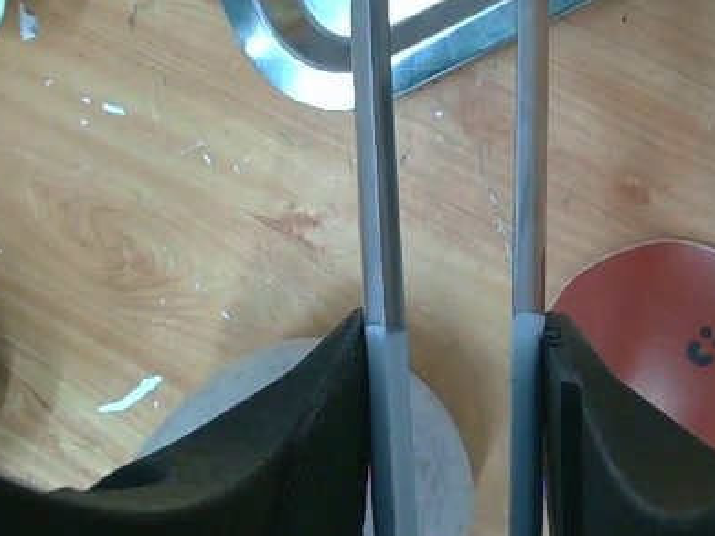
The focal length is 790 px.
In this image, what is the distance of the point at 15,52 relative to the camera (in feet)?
0.957

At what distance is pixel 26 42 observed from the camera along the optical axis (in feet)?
0.947

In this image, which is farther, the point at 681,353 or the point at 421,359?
the point at 421,359

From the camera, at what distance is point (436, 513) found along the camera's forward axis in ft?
0.697

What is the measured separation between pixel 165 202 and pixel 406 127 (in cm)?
9.3

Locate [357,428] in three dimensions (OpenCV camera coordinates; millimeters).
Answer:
(1, 24, 122)

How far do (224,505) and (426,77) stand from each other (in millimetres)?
179

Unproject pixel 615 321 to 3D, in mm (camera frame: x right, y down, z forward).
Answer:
(79, 16, 232)

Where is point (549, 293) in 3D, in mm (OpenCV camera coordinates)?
(60, 8, 238)

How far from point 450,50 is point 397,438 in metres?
0.129

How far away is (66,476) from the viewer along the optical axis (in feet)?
1.115

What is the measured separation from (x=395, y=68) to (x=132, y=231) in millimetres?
118

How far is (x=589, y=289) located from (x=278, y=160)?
0.355 ft

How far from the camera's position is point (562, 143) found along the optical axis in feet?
0.736

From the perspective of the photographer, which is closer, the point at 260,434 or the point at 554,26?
the point at 260,434

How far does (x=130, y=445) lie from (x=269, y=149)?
13.4cm

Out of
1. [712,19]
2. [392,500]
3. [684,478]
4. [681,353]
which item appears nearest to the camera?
[684,478]

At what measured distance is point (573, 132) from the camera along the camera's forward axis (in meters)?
0.222

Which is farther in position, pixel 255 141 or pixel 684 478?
pixel 255 141

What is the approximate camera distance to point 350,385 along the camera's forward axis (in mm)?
117

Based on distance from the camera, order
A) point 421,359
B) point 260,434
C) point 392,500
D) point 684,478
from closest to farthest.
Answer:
1. point 684,478
2. point 260,434
3. point 392,500
4. point 421,359

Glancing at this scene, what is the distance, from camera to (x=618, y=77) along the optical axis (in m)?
0.212

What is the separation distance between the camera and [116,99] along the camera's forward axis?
0.281 metres
